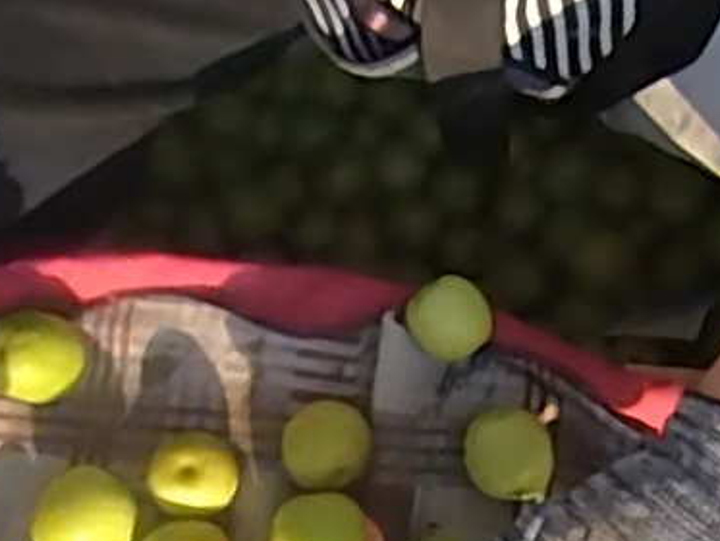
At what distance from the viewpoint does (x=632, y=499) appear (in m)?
0.340

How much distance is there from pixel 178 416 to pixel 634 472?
0.587ft

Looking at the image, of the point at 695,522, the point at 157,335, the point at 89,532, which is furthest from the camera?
the point at 157,335

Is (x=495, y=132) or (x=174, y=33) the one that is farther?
(x=495, y=132)

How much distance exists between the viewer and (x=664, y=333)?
0.602m

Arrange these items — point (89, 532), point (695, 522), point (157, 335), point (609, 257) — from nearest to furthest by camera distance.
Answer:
point (695, 522) → point (89, 532) → point (157, 335) → point (609, 257)

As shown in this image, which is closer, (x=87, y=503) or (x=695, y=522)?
(x=695, y=522)

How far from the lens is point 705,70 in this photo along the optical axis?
479 millimetres

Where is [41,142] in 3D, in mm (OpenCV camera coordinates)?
(-118, -48, 454)

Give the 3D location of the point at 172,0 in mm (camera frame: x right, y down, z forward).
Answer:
(-73, -105, 475)

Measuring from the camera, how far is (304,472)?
0.421m

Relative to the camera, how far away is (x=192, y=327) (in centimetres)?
46.0

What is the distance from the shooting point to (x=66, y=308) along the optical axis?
0.463 metres

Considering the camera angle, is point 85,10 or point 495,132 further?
point 495,132

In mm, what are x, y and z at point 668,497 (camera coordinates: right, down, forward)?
(87, 64, 338)

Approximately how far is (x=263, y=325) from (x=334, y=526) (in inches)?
3.50

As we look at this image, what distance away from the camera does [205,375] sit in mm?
455

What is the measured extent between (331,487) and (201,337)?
0.266ft

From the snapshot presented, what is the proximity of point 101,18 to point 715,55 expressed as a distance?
238mm

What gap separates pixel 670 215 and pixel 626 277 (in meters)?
0.040

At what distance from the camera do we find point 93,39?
45.8 centimetres

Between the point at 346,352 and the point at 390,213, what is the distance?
205 mm

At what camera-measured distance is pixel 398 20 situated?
18.83 inches
